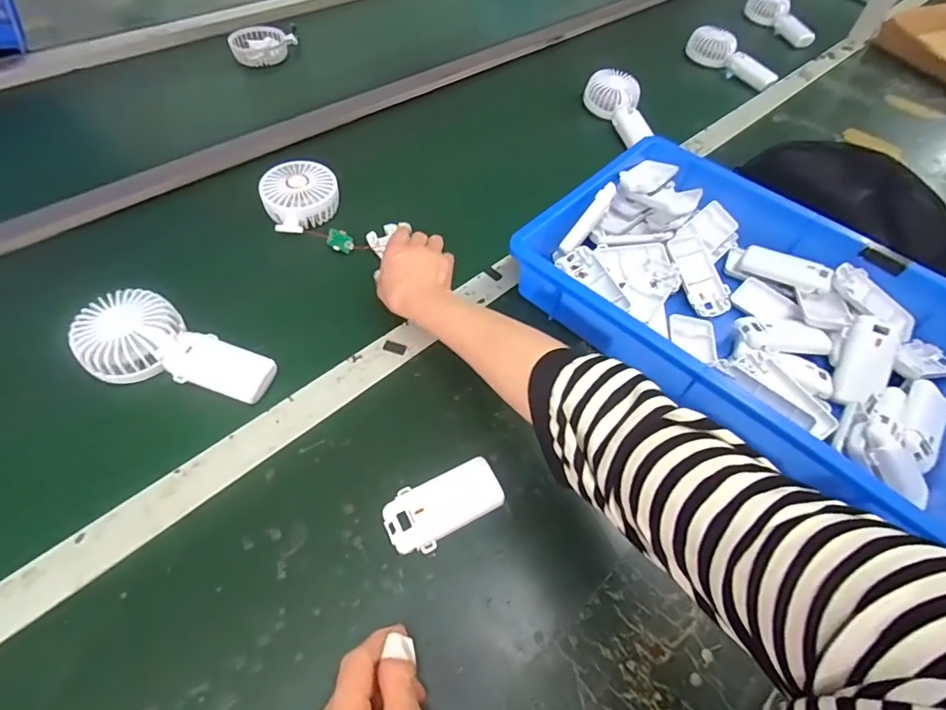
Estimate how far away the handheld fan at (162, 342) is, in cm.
45.7
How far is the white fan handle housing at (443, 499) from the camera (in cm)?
40.1
